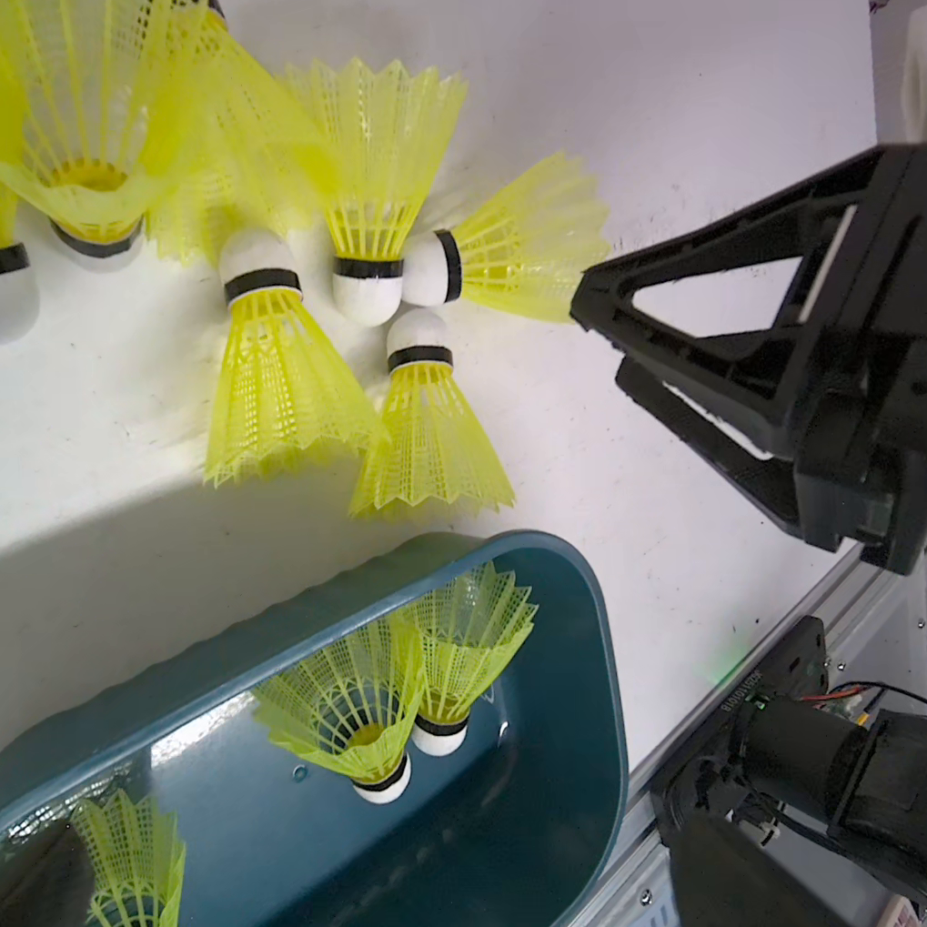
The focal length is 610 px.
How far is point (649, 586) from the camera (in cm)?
36.3
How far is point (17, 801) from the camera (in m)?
0.144
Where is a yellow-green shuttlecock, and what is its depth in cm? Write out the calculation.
Position in the image: (512, 260)
Opposite edges: (480, 207), (546, 320)
Size in the image = √((546 - 480)² + (320 - 207)²) = 131 px
Actual size ≈ 5.0 cm
Depth = focal length × actual size / size in the image = 610 × 5.0 / 131 = 23.3 cm
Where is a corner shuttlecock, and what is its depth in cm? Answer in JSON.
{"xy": [433, 460], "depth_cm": 21.8}
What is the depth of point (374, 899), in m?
0.272
